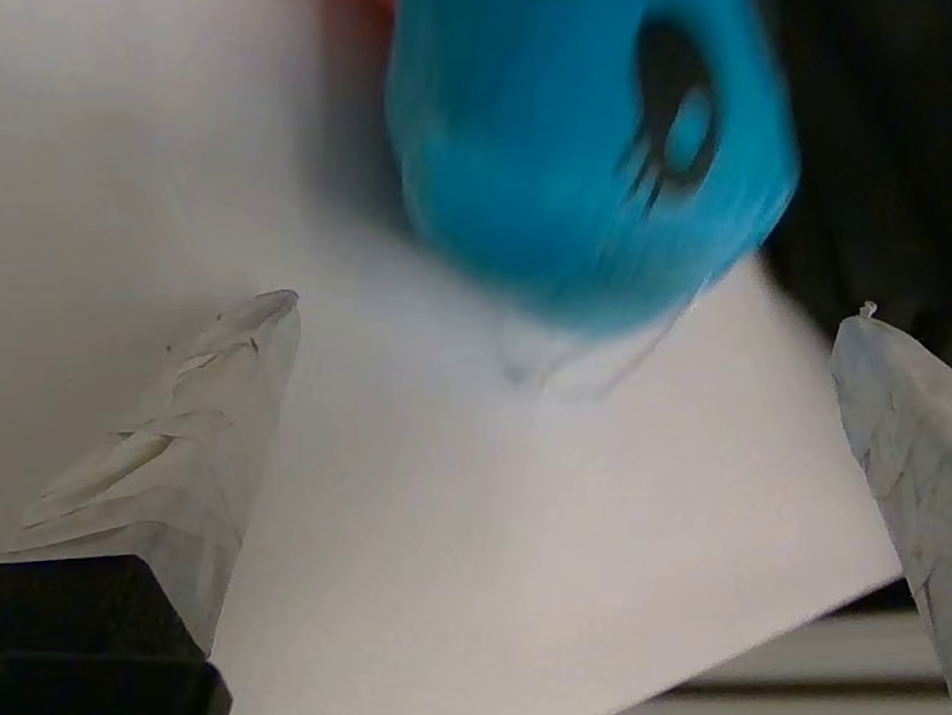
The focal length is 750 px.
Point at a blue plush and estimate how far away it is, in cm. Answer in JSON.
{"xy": [589, 117], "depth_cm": 14.6}
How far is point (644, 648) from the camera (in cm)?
20.1
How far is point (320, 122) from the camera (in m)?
0.177
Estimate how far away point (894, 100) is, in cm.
35.2
